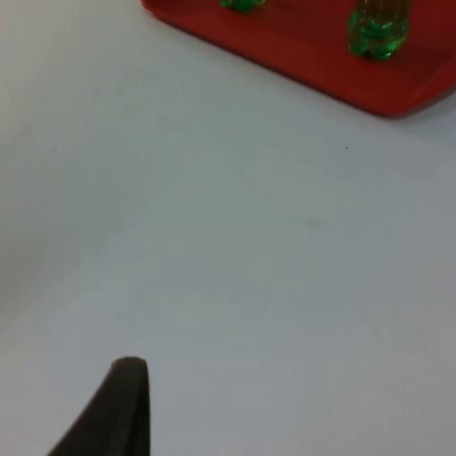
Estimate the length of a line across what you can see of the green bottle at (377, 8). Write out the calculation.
Actual size ≈ 5.2 cm
Edge pixels: (356, 3), (408, 15)
Size in the image = √((408 − 356)² + (15 − 3)²) = 53 px
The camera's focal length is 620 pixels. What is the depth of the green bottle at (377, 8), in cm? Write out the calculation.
Depth = focal length × actual size / size in the image = 620 × 5.2 / 53 = 60.8 cm
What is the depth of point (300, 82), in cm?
63.6
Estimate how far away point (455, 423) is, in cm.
39.9
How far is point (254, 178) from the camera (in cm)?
55.2
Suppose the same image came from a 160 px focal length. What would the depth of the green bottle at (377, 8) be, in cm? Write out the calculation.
Depth = focal length × actual size / size in the image = 160 × 5.2 / 53 = 15.7 cm
